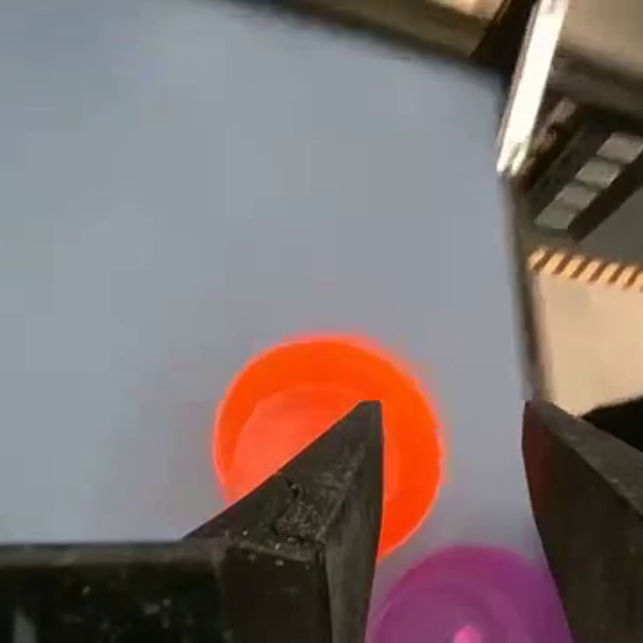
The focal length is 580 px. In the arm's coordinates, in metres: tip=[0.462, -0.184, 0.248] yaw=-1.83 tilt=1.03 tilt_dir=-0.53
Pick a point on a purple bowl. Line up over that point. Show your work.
Purple bowl: at (470, 604)
Spot straight below the gripper: (239, 613)
Offset right in the picture ~ 0.115 m
Offset up in the picture ~ 0.009 m
Picture right, in the arm's axes = (cos(yaw), sin(yaw)) = (cos(-1.83), sin(-1.83)) = (-0.256, -0.967)
Picture up, in the arm's axes = (-sin(yaw), cos(yaw)) = (0.967, -0.256)
Move = offset right * picture right + offset up * picture up = 0.115 * (-0.256, -0.967) + 0.009 * (0.967, -0.256) = (-0.021, -0.114) m
New position = tip + move = (0.462, -0.184) + (-0.021, -0.114) = (0.441, -0.298) m
Length of the move = sqrt((-0.021)**2 + (-0.114)**2) = 0.116 m
Lined up already (within 0.02 m)? 0.116 >= 0.02, so no
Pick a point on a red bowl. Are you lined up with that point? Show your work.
Red bowl: at (286, 415)
Spot straight below the gripper: (239, 613)
Offset right in the picture ~ 0.009 m
Offset up in the picture ~ 0.101 m
Picture right, in the arm's axes = (cos(yaw), sin(yaw)) = (cos(-1.83), sin(-1.83)) = (-0.256, -0.967)
Picture up, in the arm's axes = (-sin(yaw), cos(yaw)) = (0.967, -0.256)
Move = offset right * picture right + offset up * picture up = 0.009 * (-0.256, -0.967) + 0.101 * (0.967, -0.256) = (0.095, -0.035) m
New position = tip + move = (0.462, -0.184) + (0.095, -0.035) = (0.557, -0.219) m
Length of the move = sqrt(0.095**2 + (-0.035)**2) = 0.101 m
Lined up (within 0.02 m)? 0.101 >= 0.02, so no
